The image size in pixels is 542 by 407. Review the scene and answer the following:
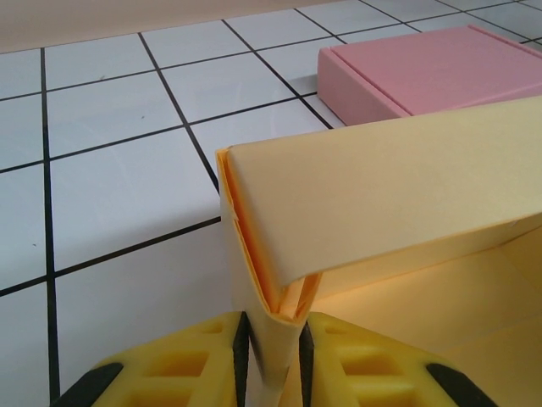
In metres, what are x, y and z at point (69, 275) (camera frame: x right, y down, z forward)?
(-0.102, 0.036, 0.170)

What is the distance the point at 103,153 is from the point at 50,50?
0.659 feet

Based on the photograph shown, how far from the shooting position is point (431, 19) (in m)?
0.417

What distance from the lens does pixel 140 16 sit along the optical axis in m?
0.397

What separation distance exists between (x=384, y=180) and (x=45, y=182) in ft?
0.729

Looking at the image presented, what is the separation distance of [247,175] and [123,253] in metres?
0.132

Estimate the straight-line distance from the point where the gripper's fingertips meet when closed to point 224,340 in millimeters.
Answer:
23

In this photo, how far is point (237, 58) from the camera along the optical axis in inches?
13.27

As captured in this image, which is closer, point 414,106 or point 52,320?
point 52,320

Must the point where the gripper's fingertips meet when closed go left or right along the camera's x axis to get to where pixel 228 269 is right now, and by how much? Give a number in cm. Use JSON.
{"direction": "left", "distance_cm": 2.3}

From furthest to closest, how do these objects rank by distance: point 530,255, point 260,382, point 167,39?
1. point 167,39
2. point 530,255
3. point 260,382

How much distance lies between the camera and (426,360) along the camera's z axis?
65 mm

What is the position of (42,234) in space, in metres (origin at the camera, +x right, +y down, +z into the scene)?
(-0.128, 0.016, 0.188)

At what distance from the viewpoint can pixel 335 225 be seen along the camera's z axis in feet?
0.216

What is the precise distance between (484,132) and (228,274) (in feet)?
0.419

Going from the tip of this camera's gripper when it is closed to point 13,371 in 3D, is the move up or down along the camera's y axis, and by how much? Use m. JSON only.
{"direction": "down", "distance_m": 0.036}

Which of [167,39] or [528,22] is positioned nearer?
[167,39]

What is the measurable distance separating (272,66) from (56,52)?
0.738 feet

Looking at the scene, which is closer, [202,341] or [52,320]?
[202,341]

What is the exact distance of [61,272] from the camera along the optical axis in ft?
0.563

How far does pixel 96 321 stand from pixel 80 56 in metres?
0.297

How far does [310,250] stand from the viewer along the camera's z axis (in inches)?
2.45

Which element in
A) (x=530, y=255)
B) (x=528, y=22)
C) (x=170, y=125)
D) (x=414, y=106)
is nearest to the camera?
(x=530, y=255)

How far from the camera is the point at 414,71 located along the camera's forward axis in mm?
234

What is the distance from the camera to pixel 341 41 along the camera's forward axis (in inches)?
14.57

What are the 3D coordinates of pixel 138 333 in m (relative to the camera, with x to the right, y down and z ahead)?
(-0.059, 0.058, 0.151)

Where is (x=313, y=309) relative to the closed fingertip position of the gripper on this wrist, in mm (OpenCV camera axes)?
(19, 15, 63)
